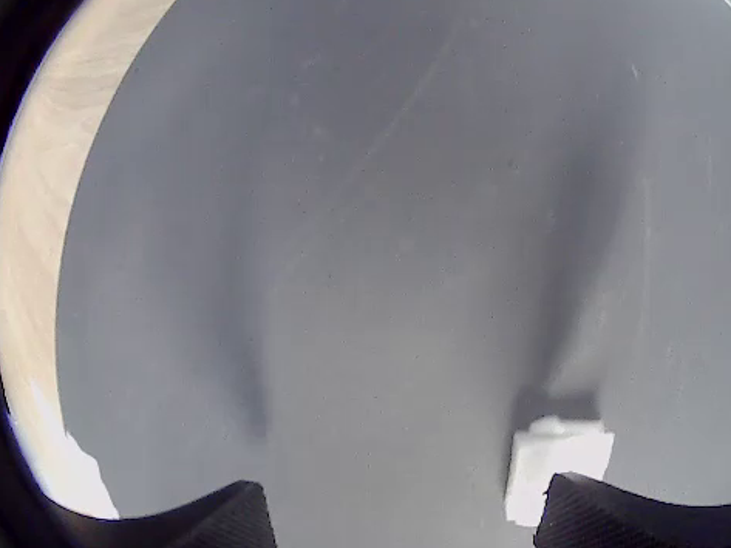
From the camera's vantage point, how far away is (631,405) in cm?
9.0

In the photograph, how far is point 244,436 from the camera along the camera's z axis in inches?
4.11

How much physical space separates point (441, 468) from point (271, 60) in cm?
11.6

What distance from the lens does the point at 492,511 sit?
96mm

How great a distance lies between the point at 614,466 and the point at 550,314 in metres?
0.052

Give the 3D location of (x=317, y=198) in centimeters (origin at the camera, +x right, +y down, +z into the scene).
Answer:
(-1.1, -1.7, 10.1)

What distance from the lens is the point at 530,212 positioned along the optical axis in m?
0.094

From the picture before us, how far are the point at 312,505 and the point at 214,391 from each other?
0.041 meters

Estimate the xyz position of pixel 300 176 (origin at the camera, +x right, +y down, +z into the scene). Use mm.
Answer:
(-16, -23, 101)

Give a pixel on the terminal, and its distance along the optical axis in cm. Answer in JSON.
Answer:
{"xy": [554, 462], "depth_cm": 8.5}

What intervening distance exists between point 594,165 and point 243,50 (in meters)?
0.102

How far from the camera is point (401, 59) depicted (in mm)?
97

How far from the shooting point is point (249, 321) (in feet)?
0.339

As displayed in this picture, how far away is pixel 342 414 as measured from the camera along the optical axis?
0.101 metres

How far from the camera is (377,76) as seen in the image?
0.098 metres
